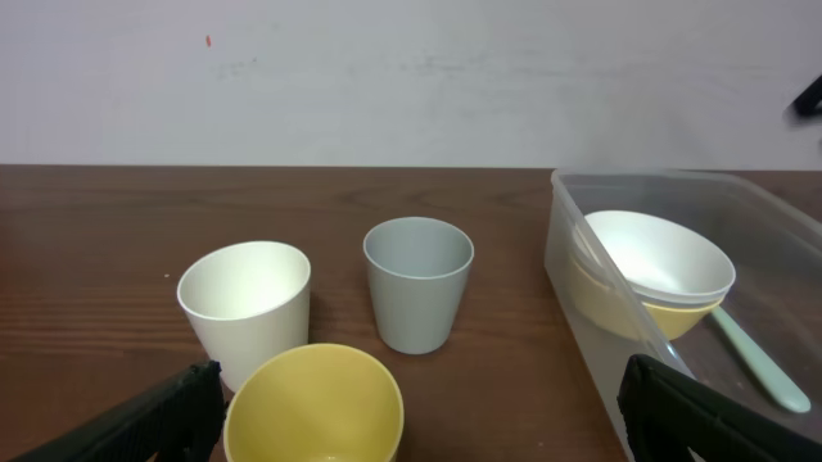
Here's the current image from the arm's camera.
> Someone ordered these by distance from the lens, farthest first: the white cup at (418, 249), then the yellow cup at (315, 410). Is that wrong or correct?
Correct
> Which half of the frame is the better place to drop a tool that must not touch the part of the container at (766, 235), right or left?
Left
